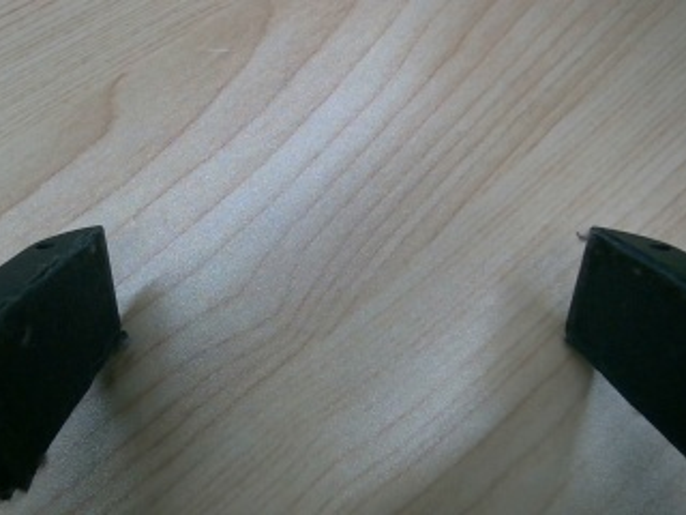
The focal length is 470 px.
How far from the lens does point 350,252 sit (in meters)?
0.106

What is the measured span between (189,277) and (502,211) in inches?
2.92

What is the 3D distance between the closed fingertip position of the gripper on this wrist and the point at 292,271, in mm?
16

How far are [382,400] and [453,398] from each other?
0.047 ft

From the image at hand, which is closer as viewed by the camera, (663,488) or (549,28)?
(663,488)

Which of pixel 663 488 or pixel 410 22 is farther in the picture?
pixel 410 22

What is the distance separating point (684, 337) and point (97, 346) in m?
0.090

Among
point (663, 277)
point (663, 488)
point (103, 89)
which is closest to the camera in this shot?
point (663, 277)

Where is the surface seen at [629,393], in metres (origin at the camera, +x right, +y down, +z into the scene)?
(0.047, 0.022, 0.079)

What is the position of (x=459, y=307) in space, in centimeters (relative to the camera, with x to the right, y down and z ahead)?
(2.5, 1.1, 10.3)

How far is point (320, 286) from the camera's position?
0.336 feet

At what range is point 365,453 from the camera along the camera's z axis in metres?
0.091

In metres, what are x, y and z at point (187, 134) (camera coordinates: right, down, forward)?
(-0.039, -0.031, 0.114)

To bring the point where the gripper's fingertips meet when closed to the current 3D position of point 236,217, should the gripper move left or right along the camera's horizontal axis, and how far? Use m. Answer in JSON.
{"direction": "left", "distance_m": 0.026}

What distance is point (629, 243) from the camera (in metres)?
0.078

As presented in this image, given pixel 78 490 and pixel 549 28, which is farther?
pixel 549 28

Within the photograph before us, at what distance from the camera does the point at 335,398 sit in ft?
0.308

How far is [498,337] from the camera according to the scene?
10.1cm

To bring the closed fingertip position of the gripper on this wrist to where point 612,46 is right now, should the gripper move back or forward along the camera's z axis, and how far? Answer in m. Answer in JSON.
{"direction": "forward", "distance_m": 0.023}

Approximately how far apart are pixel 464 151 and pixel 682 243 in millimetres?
54

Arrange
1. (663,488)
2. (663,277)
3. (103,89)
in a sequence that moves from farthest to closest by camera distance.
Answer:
(103,89), (663,488), (663,277)

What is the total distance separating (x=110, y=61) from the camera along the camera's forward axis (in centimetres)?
12.0

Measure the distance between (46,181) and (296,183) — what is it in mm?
60

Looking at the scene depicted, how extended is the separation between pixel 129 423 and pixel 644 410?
9.1 cm

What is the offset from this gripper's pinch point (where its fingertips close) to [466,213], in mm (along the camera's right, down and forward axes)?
(27, -12, 0)

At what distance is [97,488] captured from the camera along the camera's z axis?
0.084 metres

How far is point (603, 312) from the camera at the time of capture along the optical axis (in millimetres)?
83
